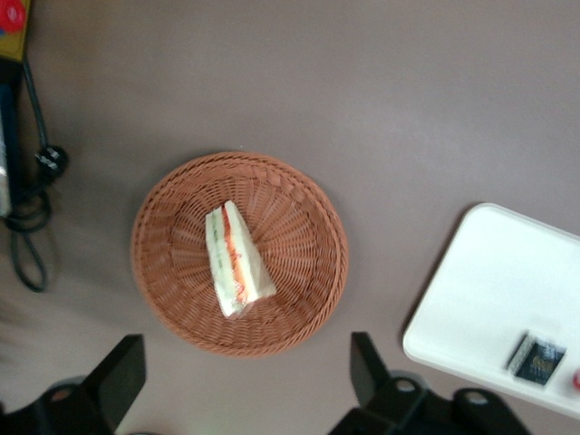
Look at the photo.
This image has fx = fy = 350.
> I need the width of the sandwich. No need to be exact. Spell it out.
six centimetres
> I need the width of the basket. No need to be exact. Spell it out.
twenty-nine centimetres
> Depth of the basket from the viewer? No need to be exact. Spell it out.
fifty-two centimetres
